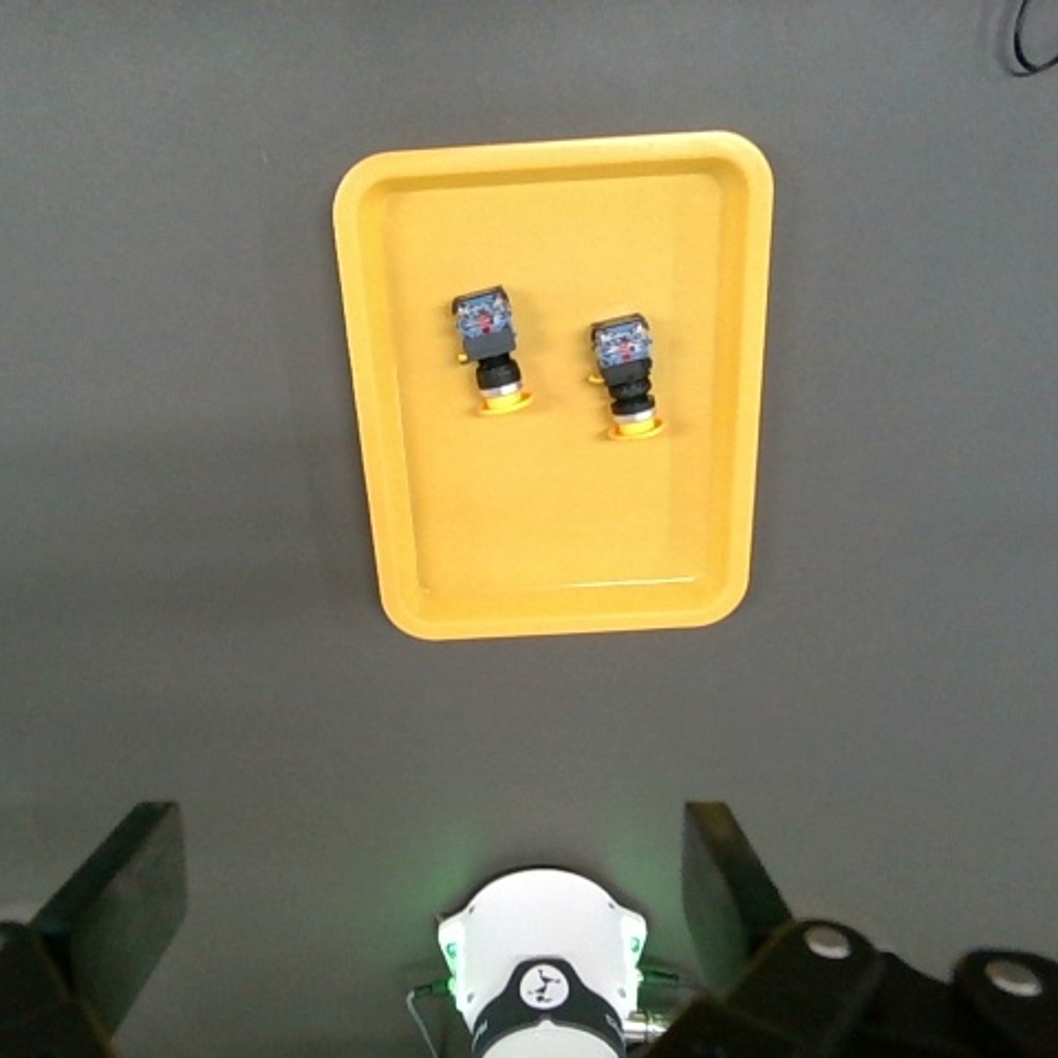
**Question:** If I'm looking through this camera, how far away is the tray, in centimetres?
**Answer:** 62.7 cm

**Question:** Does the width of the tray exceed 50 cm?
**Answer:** No

